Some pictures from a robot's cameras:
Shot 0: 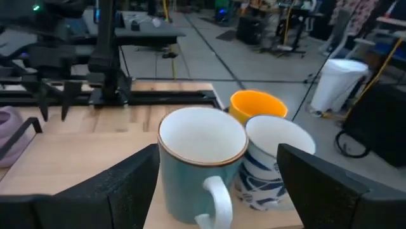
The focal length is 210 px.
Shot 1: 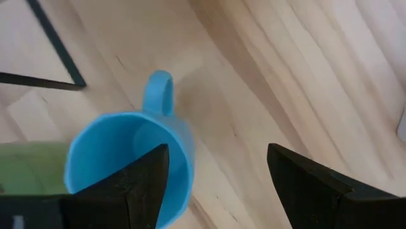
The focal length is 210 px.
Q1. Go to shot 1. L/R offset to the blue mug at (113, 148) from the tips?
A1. 9.3cm to the left

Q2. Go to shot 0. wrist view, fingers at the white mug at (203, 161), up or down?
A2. Down

